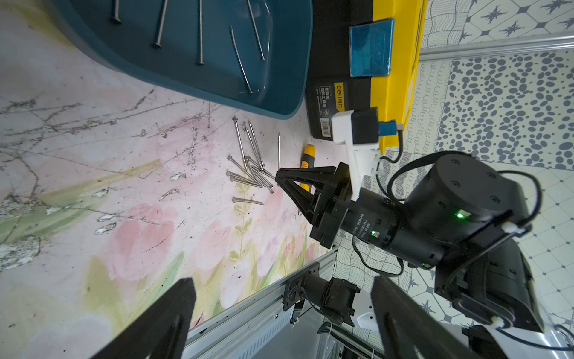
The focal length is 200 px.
range to the toolbox at 337,91 from gripper tips - 344 mm
